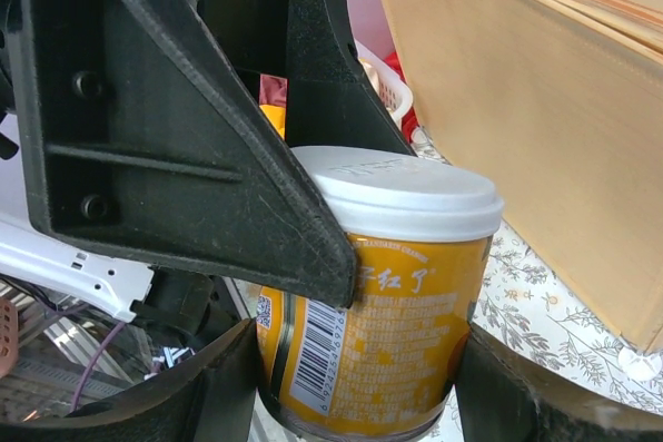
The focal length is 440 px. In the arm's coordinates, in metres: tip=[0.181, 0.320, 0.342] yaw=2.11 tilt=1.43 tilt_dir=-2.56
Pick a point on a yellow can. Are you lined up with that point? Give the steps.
Yellow can: at (357, 377)
Where the gripper would land if it went straight down: (357, 325)
Error right in the image ≈ 0.010 m
Error up in the image ≈ -0.028 m
Image right, in the arm's axes = (cos(yaw), sin(yaw)) = (cos(2.11), sin(2.11)) = (-0.513, 0.858)
Image up, in the arm's axes = (-sin(yaw), cos(yaw)) = (-0.858, -0.513)
Move = error right * image right + error up * image up = 0.010 * (-0.513, 0.858) + (-0.028) * (-0.858, -0.513) = (0.019, 0.023) m
Target = tip + move = (0.181, 0.320) + (0.019, 0.023) = (0.200, 0.343) m
Distance to move = sqrt(0.019^2 + 0.023^2) = 0.030 m
Lined up (within 0.02 m)? 0.030 >= 0.02, so no
